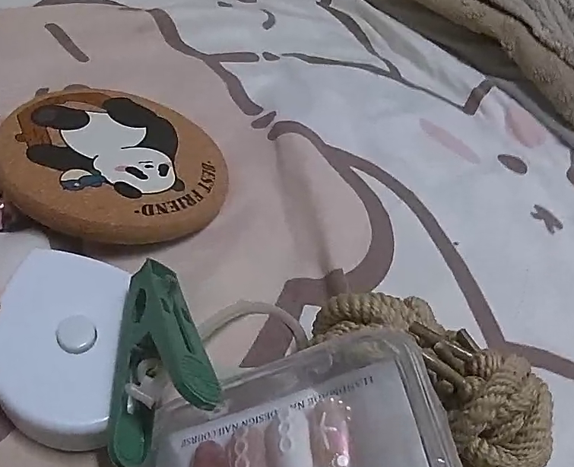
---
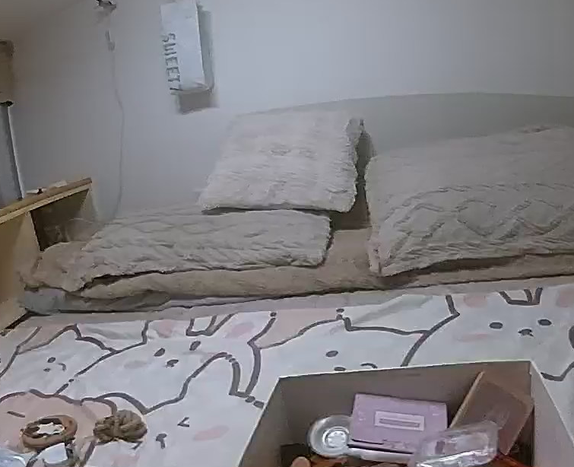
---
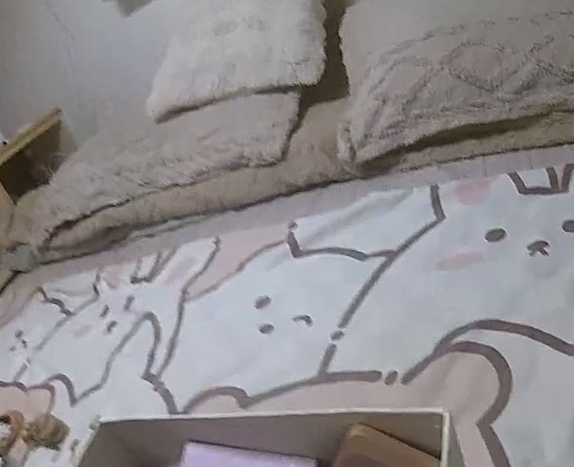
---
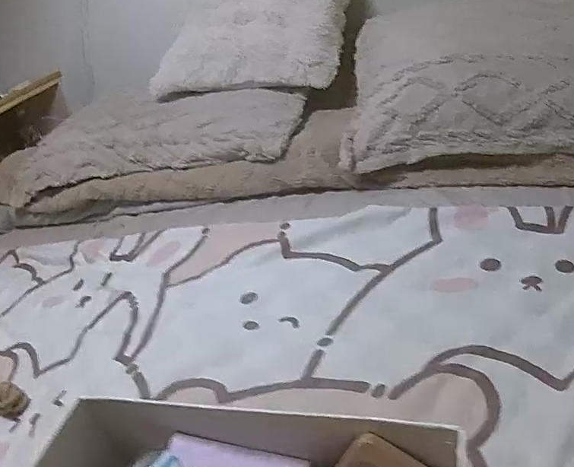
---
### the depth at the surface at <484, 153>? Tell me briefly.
Roughly 65.4 cm from the viewpoint.

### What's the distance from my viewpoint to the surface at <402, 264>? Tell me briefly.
Approximately 52.0 cm.

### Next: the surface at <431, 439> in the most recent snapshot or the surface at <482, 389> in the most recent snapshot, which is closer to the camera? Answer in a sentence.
The surface at <431, 439> in the most recent snapshot is closest.

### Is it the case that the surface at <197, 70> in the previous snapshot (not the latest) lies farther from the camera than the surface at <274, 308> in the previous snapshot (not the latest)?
Yep

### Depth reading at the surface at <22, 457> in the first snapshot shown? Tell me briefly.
Depth: 8.9 cm.

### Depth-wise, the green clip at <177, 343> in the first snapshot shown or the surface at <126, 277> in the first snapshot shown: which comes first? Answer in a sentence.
The green clip at <177, 343> in the first snapshot shown is nearer.

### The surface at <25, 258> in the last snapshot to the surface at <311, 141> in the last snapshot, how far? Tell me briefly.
Close to 59.8 cm.

